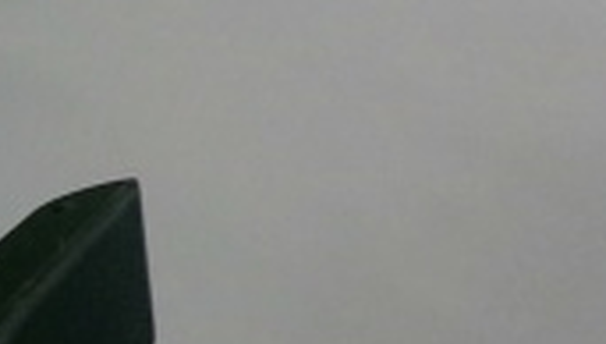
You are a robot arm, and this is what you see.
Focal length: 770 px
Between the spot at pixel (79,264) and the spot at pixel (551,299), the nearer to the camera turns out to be the spot at pixel (79,264).
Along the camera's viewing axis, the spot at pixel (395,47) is 311 mm out.
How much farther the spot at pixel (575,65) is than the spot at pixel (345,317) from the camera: 47 mm.
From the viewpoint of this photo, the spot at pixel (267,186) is 279 mm away.
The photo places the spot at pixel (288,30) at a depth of 333 mm.
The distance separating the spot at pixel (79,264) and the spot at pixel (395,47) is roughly 243 mm.
